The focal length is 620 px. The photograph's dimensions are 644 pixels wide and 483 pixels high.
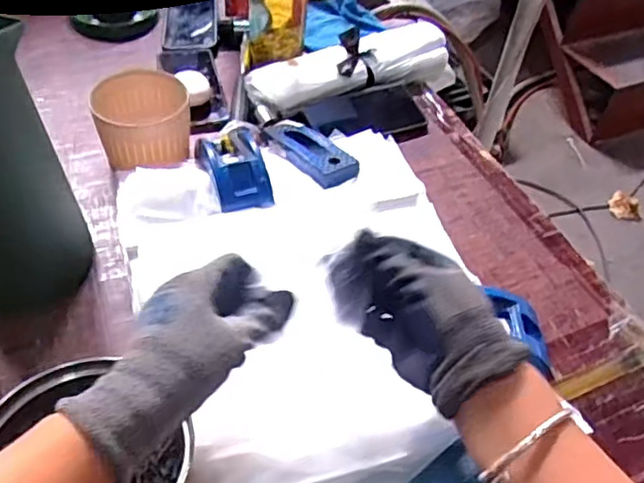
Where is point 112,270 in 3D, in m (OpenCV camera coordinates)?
(-0.210, 0.029, 0.624)

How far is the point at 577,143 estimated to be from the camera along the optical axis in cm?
211.1

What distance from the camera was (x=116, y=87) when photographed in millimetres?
696

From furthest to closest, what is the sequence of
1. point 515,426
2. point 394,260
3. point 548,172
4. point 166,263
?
1. point 548,172
2. point 166,263
3. point 394,260
4. point 515,426

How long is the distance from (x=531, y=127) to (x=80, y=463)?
210.4cm

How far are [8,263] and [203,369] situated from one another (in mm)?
317

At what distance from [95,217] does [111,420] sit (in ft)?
1.322

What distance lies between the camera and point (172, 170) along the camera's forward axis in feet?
2.173

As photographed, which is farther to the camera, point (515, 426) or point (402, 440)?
point (402, 440)

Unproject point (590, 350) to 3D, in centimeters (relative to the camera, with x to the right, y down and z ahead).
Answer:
(25.9, 10.6, 59.9)

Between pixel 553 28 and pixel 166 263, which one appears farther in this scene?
pixel 553 28

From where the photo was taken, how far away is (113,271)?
62.3cm

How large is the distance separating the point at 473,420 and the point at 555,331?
0.269 m

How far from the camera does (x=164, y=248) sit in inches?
23.40

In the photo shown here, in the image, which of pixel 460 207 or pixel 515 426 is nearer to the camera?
pixel 515 426

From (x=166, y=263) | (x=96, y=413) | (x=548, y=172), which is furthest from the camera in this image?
(x=548, y=172)

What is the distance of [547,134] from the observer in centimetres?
216.6

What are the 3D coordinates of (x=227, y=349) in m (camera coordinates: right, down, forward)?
(-0.056, 0.064, 0.368)

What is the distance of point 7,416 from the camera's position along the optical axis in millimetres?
447

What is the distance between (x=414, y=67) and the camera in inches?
35.02

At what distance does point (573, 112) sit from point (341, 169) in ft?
6.035

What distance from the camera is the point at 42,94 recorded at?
32.38 inches

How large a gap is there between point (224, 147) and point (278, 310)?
0.371 metres
